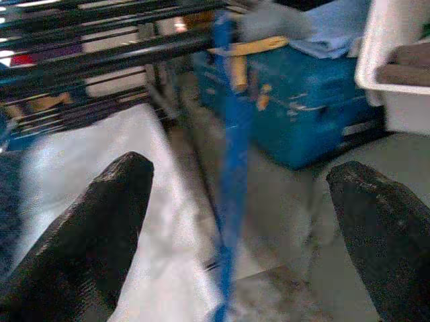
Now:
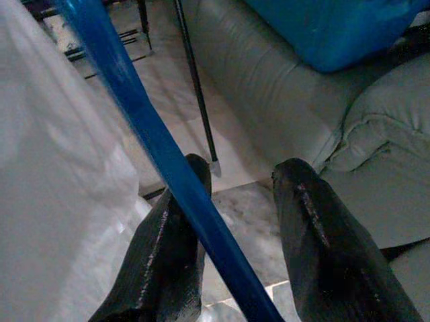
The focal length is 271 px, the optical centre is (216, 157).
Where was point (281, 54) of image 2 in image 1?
[264, 159]
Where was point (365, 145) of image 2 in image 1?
[328, 216]
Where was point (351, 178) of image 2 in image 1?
[332, 248]
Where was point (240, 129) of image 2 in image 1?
[248, 225]
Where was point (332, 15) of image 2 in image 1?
[288, 132]
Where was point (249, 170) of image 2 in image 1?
[258, 261]
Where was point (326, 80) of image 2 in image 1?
[296, 174]
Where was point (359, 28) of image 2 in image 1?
[305, 138]
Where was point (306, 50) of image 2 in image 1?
[279, 155]
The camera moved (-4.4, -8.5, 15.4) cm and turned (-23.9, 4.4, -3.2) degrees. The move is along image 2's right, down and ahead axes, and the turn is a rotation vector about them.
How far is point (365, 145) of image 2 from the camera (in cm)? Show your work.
Match in image 1: (328, 216)
Lens distortion: small
Without the rotation = (328, 216) rotated by (23.9, -4.4, 3.2) degrees = (303, 107)
Parallax in x = 303 - 365 = -62 px
Pixels from centre = 303 - 216 = 87 px
Depth = (focal length * move right - pixels from centre * move ahead) / parallax = (271 * (-4.4) - 87 * 15.4) / (-62) = (-1192.4 - 1339.8) / (-62) = -2532.2 / (-62) = 40.8 cm
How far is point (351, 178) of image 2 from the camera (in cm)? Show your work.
Match in image 1: (332, 248)
Lens distortion: small
Without the rotation = (332, 248) rotated by (23.9, -4.4, 3.2) degrees = (301, 136)
Parallax in x = 301 - 351 = -50 px
Pixels from centre = 301 - 216 = 85 px
Depth = (focal length * move right - pixels from centre * move ahead) / parallax = (271 * (-4.4) - 85 * 15.4) / (-50) = (-1192.4 - 1309) / (-50) = -2501.4 / (-50) = 50.0 cm
